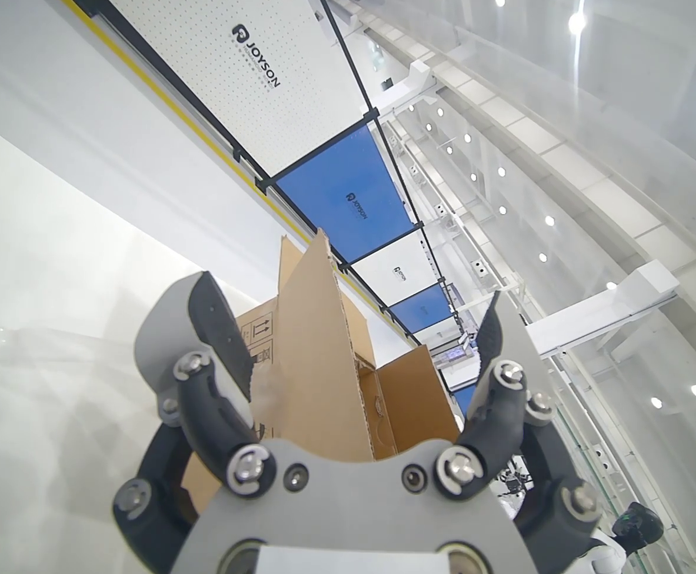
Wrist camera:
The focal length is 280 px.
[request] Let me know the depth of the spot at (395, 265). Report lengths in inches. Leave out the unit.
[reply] 142.6
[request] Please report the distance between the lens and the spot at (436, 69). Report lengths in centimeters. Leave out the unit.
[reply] 802.8
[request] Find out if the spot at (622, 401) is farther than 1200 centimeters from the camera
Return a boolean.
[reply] false
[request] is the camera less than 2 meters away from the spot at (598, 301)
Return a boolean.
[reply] false
